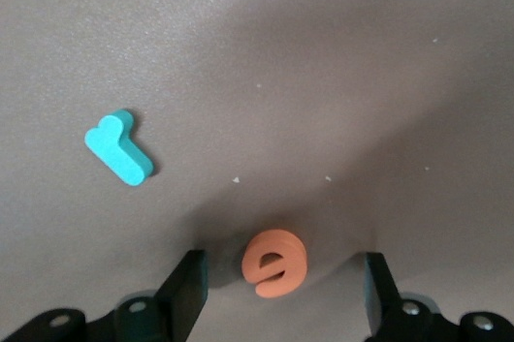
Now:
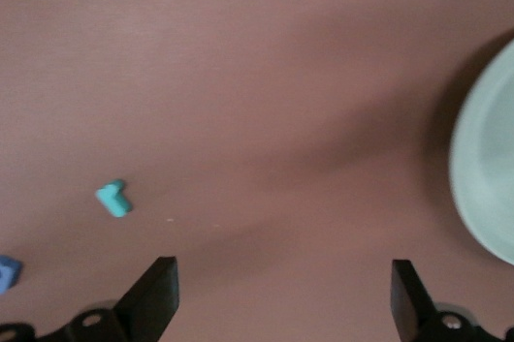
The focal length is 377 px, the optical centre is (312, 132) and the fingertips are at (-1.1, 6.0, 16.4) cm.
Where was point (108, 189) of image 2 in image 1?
[107, 128]
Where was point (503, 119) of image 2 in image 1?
out of view
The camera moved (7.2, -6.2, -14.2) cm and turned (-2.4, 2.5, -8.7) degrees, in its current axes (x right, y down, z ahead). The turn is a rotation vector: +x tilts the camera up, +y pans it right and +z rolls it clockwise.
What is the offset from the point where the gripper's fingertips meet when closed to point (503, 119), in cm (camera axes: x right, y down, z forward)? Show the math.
Match in image 1: out of view, so can't triangulate
Depth by eye ≈ 26.0 cm
Right of the camera = (x - centre x) · depth / focal length = (503 - 312) · 26.0 / 377 = 13.2 cm
Down from the camera = (y - centre y) · depth / focal length = (119 - 132) · 26.0 / 377 = -0.9 cm
From the fingertips = (right, down, depth) - fingertips = (13.2, -0.9, 26.0) - (-1.1, 6.0, 16.4) = (14.3, -6.9, 9.6) cm
If I closed now, would that point be between the fingertips? no
